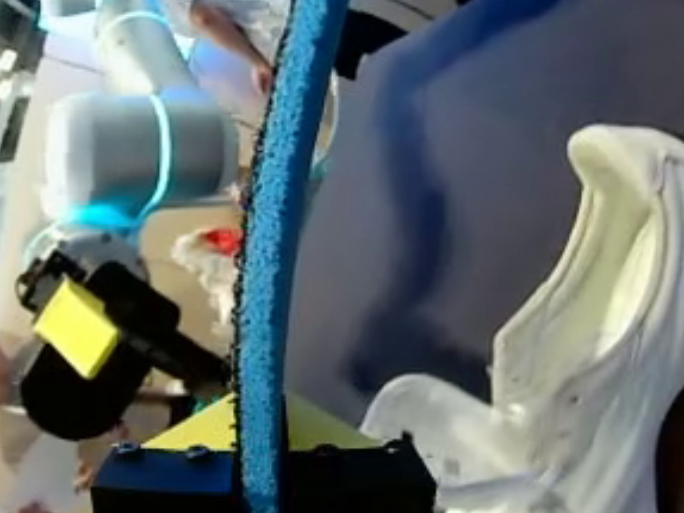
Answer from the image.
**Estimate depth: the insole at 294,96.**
2.6 in

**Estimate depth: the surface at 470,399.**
9.1 in

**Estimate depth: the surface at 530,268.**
15.5 in

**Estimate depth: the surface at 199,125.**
16.5 in

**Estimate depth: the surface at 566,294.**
9.6 in

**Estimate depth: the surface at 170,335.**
10.9 in

